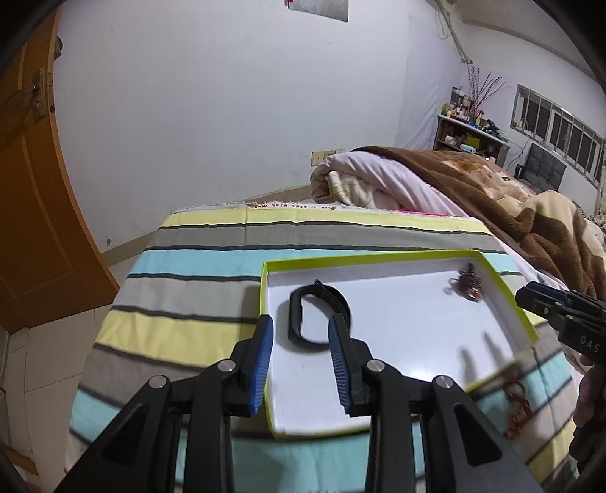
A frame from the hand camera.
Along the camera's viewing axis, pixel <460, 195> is 50.5 cm out.
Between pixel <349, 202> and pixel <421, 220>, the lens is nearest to pixel <421, 220>.
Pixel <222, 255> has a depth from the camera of 26.5 cm.
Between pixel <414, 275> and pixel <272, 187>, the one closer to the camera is pixel <414, 275>.
